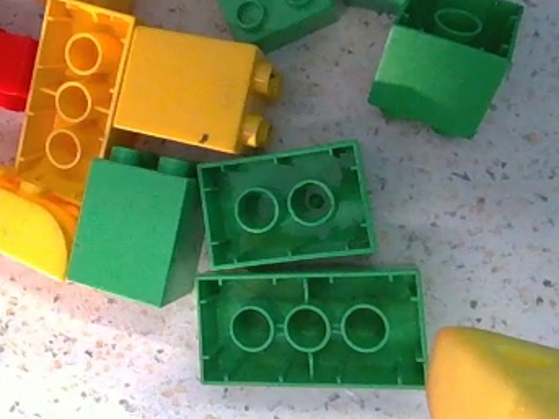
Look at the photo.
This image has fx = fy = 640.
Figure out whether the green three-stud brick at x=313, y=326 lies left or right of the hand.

Right

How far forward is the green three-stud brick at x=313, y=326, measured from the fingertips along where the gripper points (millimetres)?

About 72 mm

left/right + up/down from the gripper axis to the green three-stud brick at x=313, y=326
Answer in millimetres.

Right by 34 mm; down by 62 mm

